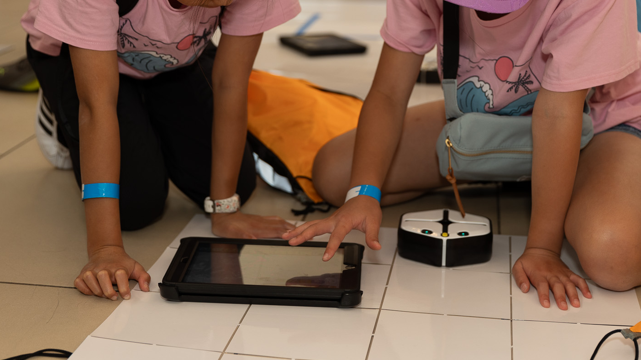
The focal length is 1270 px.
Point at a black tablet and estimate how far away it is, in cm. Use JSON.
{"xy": [264, 273], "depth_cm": 181.8}
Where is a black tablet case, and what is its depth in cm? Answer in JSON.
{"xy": [262, 291], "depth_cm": 176.9}
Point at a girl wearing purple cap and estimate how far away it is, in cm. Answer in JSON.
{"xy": [519, 66], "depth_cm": 191.9}
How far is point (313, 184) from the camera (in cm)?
220.1
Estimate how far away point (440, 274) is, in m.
1.89
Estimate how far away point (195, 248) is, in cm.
187.8
